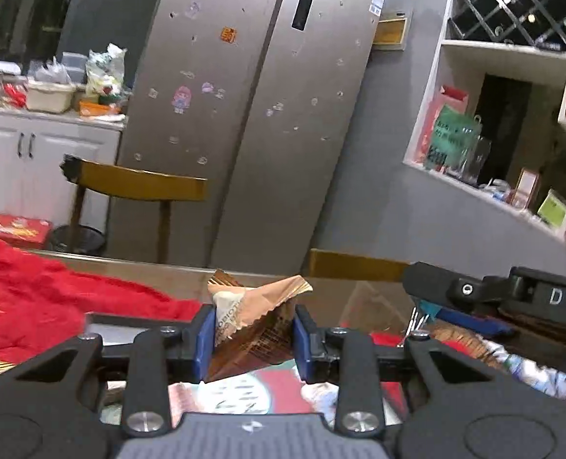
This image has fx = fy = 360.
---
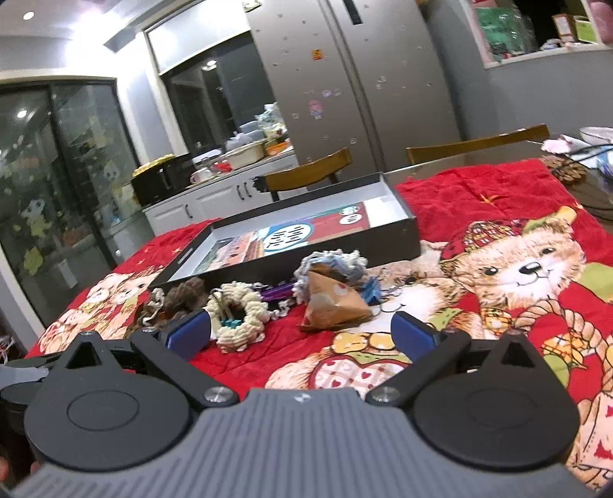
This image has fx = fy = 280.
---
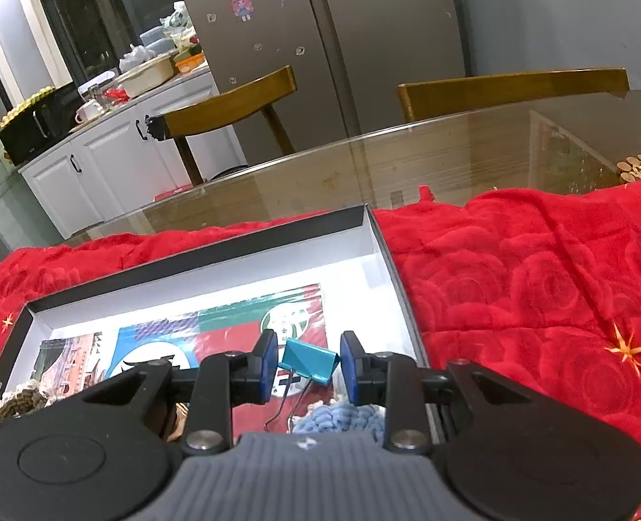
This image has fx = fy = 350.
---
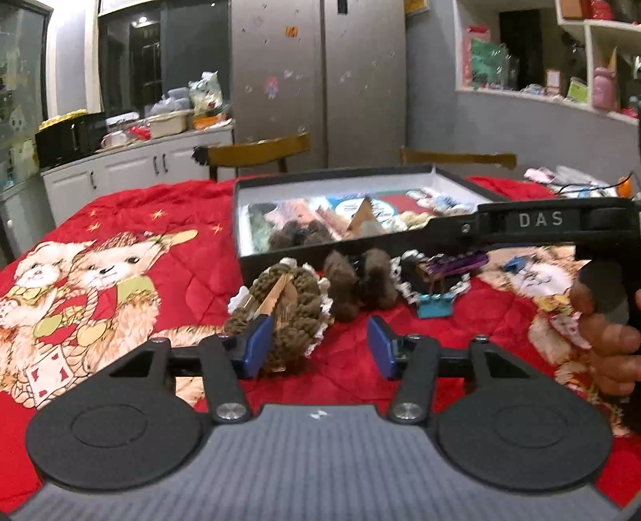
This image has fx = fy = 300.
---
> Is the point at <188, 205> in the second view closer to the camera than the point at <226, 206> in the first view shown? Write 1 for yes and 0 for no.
0
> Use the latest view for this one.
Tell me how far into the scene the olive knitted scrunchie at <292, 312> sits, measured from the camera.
approximately 17 centimeters
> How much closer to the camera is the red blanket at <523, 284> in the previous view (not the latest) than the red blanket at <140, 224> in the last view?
20 centimeters
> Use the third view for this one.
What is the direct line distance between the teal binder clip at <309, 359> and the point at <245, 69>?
approximately 120 centimeters
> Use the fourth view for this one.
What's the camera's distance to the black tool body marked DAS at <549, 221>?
approximately 10 centimeters
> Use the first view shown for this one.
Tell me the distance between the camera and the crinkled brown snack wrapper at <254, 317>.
approximately 13 centimeters
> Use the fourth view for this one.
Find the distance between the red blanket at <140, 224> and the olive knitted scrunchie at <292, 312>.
approximately 34 centimeters
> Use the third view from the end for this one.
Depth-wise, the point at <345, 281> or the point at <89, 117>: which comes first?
the point at <345, 281>
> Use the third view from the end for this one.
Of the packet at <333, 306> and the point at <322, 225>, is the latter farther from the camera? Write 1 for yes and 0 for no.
1
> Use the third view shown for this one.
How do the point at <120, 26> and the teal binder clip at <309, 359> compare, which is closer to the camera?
the teal binder clip at <309, 359>
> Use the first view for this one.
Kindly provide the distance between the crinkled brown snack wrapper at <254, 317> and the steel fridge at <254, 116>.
approximately 138 centimeters
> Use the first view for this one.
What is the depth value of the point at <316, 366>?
approximately 10 centimeters
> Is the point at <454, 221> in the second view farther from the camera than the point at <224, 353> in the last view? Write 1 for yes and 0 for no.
1
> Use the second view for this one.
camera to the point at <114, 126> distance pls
approximately 201 centimeters
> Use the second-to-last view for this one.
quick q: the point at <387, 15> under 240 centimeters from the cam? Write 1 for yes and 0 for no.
1
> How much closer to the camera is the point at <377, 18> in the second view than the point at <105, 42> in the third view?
39 centimeters
